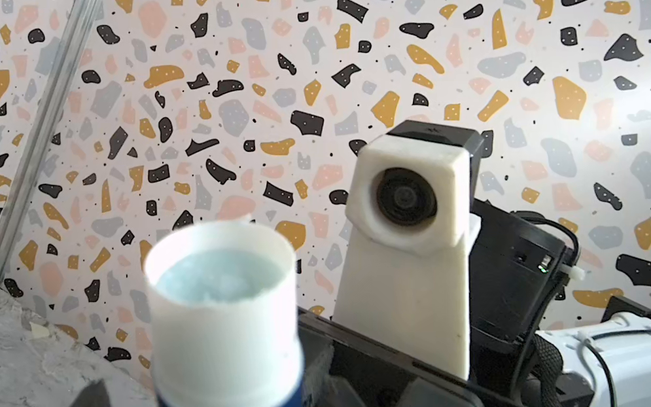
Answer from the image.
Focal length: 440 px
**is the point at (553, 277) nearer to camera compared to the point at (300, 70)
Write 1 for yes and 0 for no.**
1

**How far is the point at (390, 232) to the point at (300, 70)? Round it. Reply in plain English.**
I get 63 centimeters.

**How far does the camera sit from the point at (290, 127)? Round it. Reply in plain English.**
Roughly 75 centimeters from the viewpoint.

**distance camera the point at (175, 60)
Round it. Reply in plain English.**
73 centimeters.

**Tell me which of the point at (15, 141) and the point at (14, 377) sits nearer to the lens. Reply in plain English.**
The closer one is the point at (14, 377).

